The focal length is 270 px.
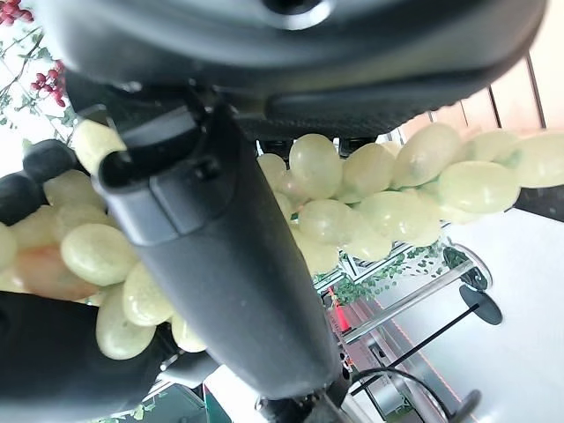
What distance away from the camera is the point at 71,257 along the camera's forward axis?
96 millimetres

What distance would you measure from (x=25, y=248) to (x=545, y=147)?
20.0 cm

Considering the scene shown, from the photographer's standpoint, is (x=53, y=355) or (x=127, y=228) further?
(x=53, y=355)

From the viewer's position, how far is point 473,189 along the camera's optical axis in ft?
0.325

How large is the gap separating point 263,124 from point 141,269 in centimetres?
6.9

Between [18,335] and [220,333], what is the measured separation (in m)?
0.073

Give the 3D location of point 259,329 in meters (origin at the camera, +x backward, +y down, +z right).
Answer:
(-0.078, 0.033, -0.006)

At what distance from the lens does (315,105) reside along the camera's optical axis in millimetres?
62

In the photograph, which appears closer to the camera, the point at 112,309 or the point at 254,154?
the point at 254,154

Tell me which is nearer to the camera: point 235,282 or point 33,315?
point 235,282

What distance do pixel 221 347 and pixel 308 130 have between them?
0.081 metres

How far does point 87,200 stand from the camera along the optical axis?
11.4cm

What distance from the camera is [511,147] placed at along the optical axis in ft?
0.337

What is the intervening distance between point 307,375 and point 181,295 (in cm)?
5.4

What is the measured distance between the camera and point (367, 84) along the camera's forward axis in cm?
5.6

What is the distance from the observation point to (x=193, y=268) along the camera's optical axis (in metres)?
0.064

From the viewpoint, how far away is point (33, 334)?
0.302 feet

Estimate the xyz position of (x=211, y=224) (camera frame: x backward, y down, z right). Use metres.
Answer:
(-0.060, 0.001, -0.015)

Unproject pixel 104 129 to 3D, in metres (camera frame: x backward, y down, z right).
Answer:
(-0.077, -0.026, -0.050)

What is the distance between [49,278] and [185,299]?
6.8 centimetres

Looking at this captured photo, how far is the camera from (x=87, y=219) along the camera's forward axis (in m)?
0.107
